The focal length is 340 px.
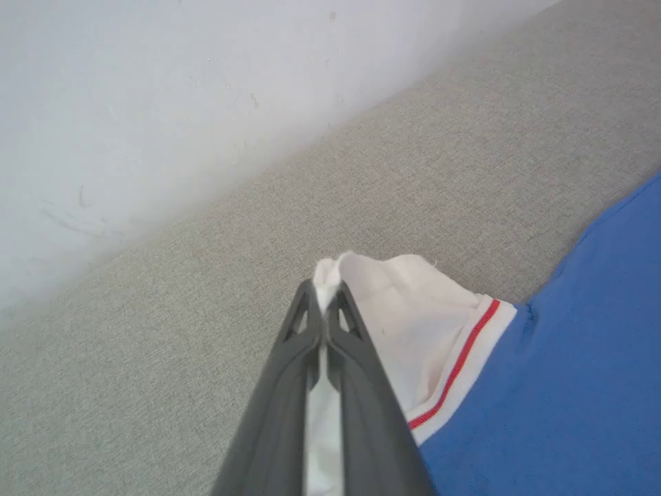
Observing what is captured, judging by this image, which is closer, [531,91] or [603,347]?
[603,347]

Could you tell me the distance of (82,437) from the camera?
230mm

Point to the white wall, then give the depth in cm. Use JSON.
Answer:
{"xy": [68, 102], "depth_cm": 31.0}

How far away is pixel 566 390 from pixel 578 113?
9.70 inches

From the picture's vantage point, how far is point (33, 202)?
1.193ft

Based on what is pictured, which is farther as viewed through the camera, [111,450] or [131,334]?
[131,334]

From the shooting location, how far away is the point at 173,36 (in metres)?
0.31

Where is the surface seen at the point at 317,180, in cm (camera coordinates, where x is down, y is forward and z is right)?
(-6.4, 32.1, -1.3)

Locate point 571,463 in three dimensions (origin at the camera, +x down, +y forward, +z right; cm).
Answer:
(11.2, 17.0, 12.4)

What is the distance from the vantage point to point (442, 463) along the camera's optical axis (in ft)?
0.59

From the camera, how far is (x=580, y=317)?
20.5 cm

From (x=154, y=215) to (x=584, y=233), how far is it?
469mm

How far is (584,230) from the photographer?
0.23 meters

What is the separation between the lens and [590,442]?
0.569 ft

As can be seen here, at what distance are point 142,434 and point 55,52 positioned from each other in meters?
0.31

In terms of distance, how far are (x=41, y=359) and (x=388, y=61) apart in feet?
1.65

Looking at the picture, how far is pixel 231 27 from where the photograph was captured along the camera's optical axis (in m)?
0.33
